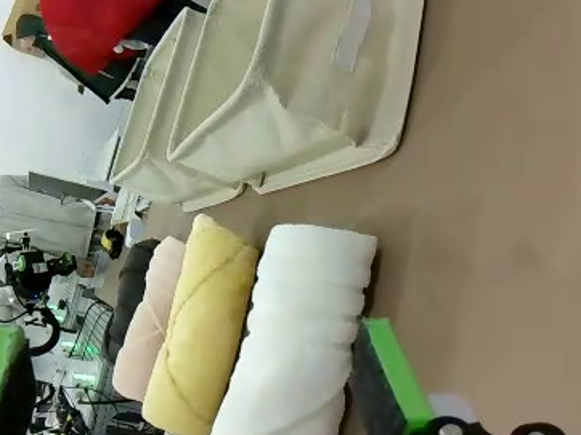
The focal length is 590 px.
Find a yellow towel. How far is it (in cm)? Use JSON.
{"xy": [195, 363], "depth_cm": 56.5}
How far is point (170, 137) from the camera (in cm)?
66.1
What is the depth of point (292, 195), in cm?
59.2
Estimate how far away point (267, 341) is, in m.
0.384
